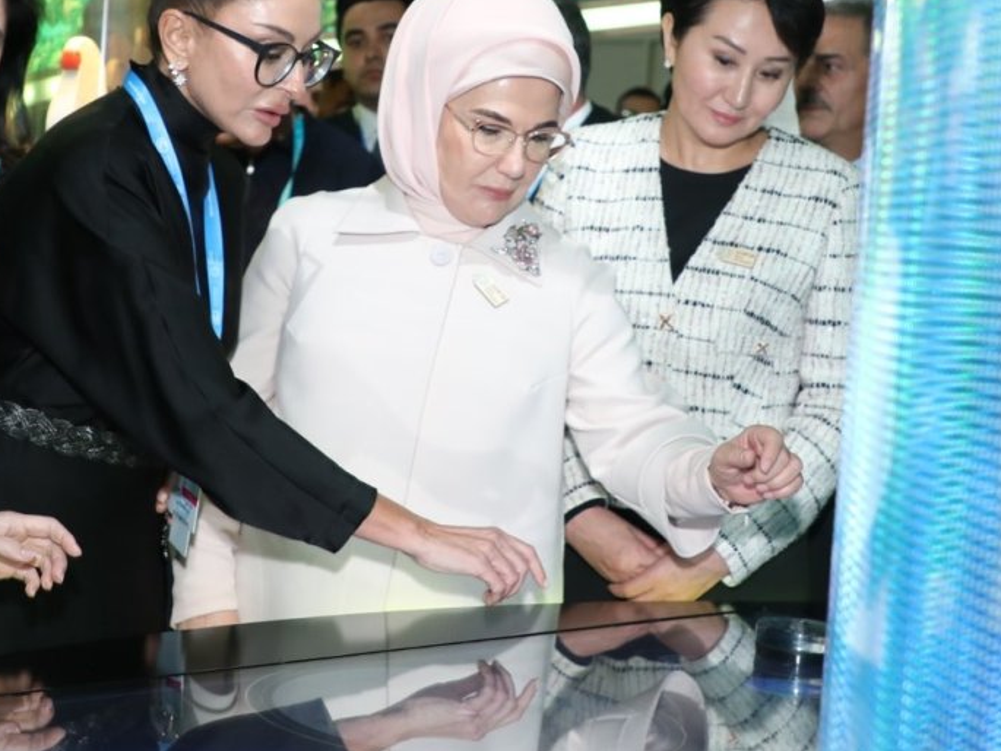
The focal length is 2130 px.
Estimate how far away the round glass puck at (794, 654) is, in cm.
226.4
